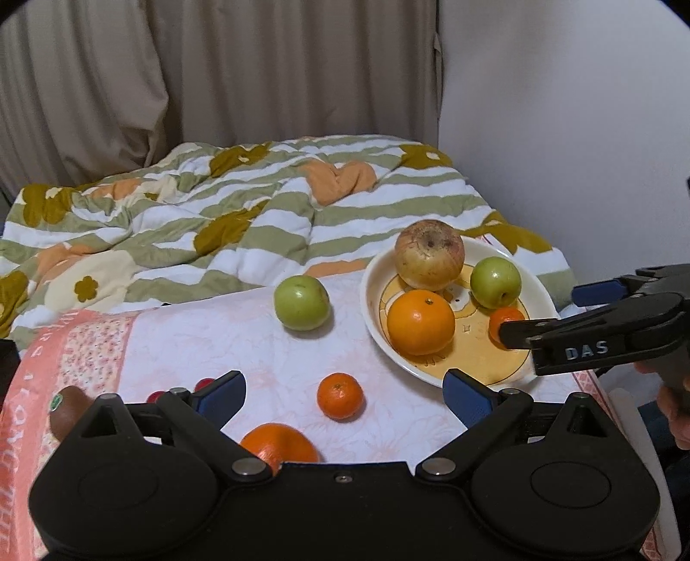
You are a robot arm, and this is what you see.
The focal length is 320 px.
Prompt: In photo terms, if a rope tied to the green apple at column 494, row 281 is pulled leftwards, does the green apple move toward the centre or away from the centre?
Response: toward the centre

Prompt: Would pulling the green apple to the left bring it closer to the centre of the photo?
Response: yes

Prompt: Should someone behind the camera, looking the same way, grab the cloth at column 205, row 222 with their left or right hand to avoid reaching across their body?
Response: left

